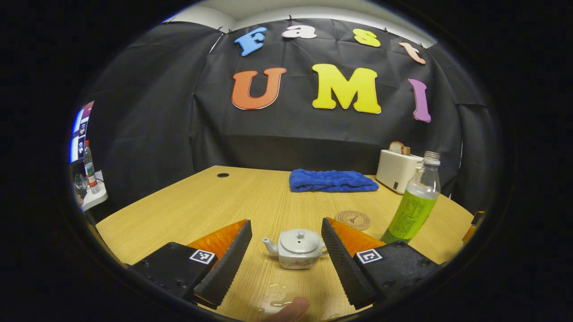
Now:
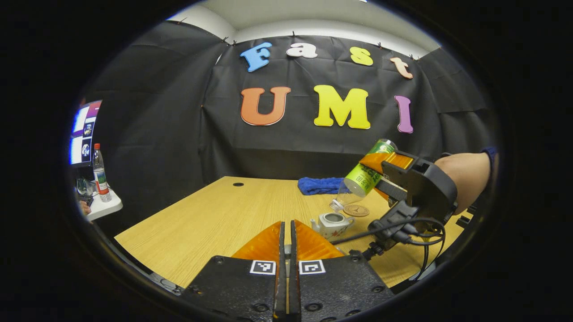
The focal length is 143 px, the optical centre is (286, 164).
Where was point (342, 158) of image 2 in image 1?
[347, 147]
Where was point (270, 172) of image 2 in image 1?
[262, 162]
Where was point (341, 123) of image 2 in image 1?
[345, 106]
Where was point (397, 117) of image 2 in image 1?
[413, 103]
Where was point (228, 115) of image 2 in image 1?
[218, 101]
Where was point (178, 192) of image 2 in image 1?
[169, 183]
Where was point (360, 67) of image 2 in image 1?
[366, 48]
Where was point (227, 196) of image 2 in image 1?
[206, 188]
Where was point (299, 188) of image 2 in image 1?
[289, 182]
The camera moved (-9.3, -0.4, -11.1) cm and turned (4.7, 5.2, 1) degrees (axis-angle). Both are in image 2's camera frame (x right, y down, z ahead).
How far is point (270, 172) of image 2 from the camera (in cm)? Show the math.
In image 1: (262, 162)
Lens distortion: small
With the camera's turn undone = (262, 162) rotated by (-4.7, -5.2, -1) degrees = (248, 174)
Parallax in x = 248 − 270 = -22 px
Pixels from centre = 248 − 286 = -38 px
Depth = (focal length × move right − pixels from centre × move ahead) / parallax = (143 × (-9.3) − (-38) × (-11.1)) / (-22) = (-1329.9 − 421.8) / (-22) = -1751.7 / (-22) = 79.6 cm
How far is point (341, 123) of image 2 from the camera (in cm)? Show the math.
In image 1: (345, 106)
Lens distortion: too large to triangulate
Depth by eye ≈ 73.6 cm
